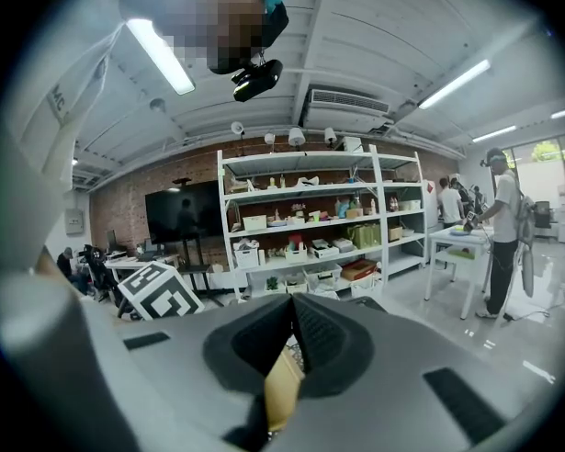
How far into the scene is the spot at (368, 273), counting from the camera?
1.68 m
what is distance of the spot at (204, 292) to the camera
2.07 m
Where along the depth axis is the spot at (276, 161), counting from the camera?
1.59 m
